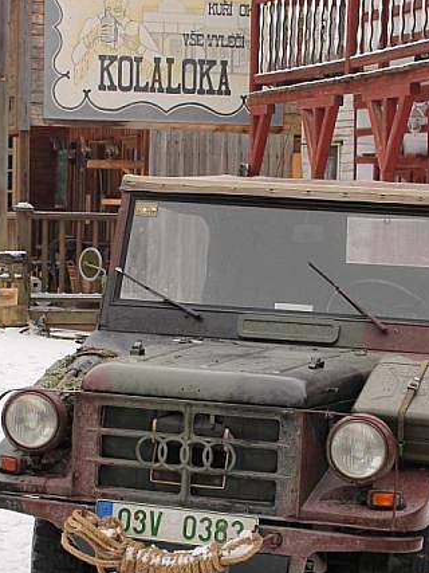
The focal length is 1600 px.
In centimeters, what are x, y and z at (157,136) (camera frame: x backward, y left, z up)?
(-2216, 79, 207)

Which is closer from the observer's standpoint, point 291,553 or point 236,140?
point 291,553

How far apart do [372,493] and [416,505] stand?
6.4 inches

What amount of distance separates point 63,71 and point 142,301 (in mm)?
14344

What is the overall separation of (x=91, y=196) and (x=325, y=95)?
33.2 feet

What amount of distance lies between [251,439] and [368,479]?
0.45 m

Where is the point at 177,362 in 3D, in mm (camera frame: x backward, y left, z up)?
(-6112, 141, -292)

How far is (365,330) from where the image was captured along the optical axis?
663cm

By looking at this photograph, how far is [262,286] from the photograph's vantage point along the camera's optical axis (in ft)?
22.5

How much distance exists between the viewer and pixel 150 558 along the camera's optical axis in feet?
18.8

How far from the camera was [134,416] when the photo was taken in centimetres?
593

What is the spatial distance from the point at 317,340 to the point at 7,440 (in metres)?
1.33

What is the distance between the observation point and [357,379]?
20.2 ft

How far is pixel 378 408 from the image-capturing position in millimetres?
5811

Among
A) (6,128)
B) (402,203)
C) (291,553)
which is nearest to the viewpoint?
(291,553)

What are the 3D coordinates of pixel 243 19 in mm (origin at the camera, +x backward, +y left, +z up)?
(-21449, -386, 3563)

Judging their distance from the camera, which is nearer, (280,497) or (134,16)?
(280,497)

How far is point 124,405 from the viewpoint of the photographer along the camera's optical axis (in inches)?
233

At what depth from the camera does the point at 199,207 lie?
23.0ft

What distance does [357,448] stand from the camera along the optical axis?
5669 mm

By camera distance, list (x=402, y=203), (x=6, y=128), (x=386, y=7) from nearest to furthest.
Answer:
(x=402, y=203)
(x=386, y=7)
(x=6, y=128)

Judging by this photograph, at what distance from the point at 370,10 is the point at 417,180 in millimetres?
3154

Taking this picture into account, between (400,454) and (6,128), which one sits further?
(6,128)
